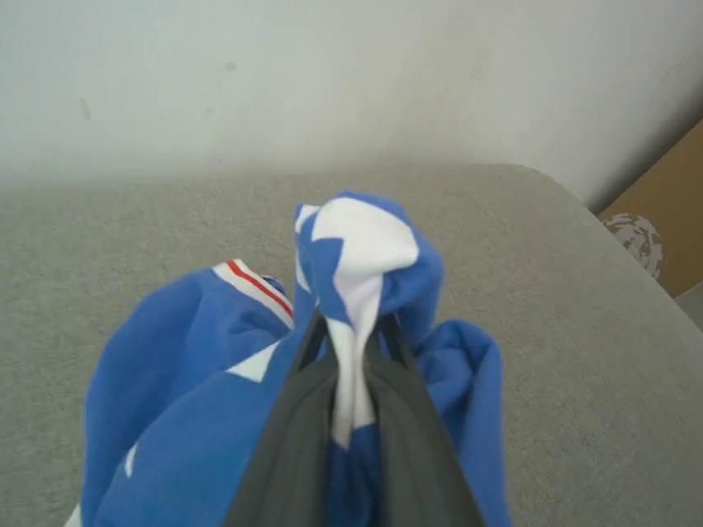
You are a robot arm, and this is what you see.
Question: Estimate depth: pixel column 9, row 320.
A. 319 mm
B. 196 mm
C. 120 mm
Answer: B. 196 mm

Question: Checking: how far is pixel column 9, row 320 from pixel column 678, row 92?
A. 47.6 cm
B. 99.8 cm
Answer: B. 99.8 cm

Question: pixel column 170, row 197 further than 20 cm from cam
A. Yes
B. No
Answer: A. Yes

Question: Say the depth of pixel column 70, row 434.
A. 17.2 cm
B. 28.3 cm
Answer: A. 17.2 cm

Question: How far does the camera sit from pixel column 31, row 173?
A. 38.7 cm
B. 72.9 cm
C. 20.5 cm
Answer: A. 38.7 cm

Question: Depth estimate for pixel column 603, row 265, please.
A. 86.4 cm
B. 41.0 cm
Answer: B. 41.0 cm

